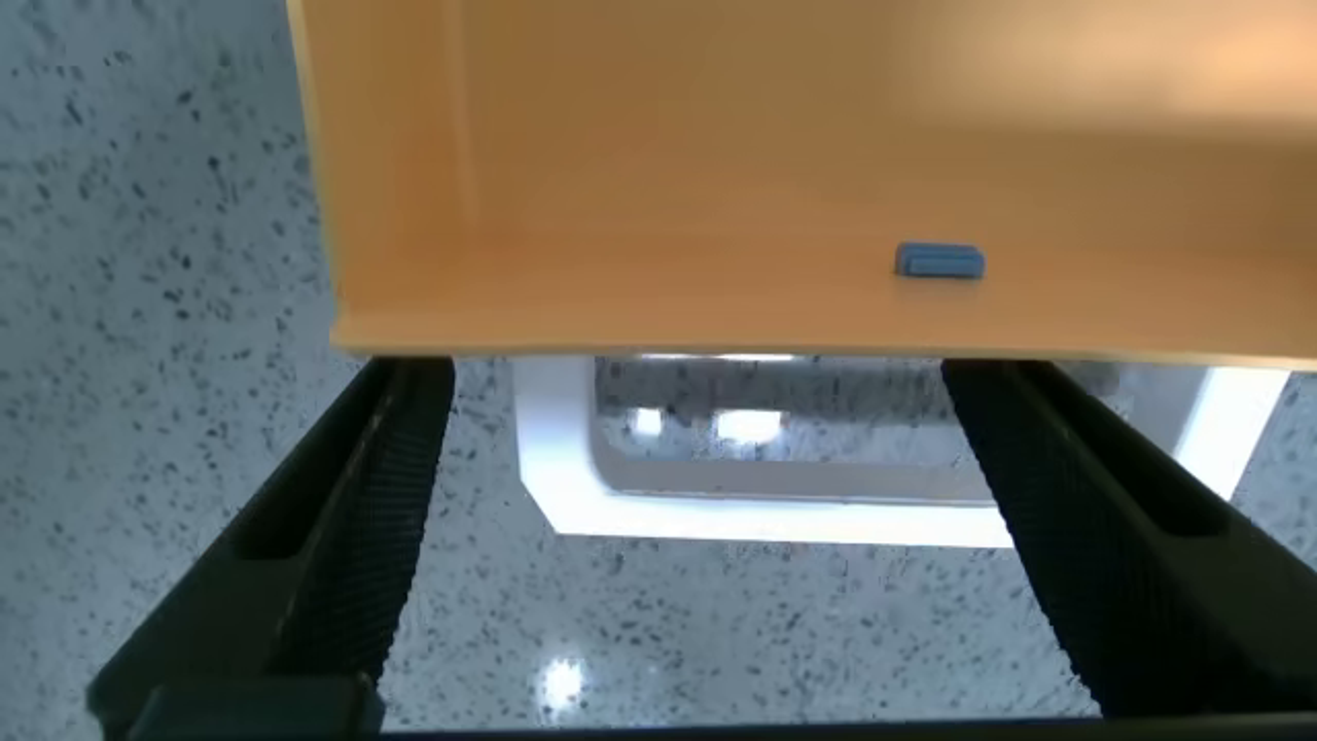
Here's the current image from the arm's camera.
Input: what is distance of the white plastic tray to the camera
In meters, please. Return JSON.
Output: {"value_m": 0.138}
